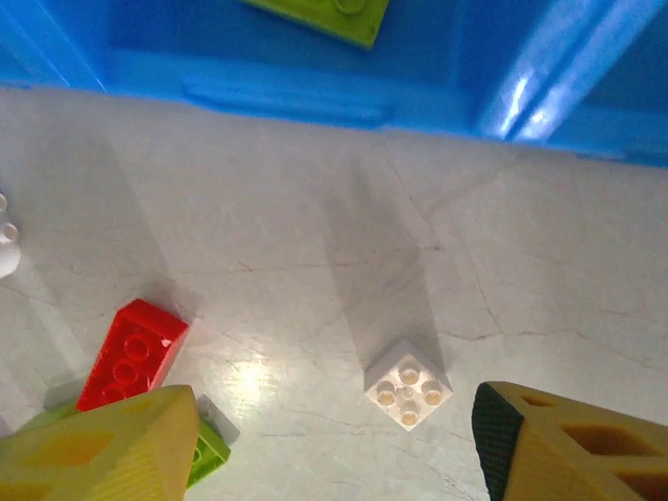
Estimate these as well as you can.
A curtain drawn sideways across the camera's view hides the red brick at (133, 352) sooner than the lime green brick at (324, 16). Was it drawn from the left or right?
left

Relative to the red brick at (133, 352), does the gripper go away from or toward it when sliding slightly right in the camera's view?
away from

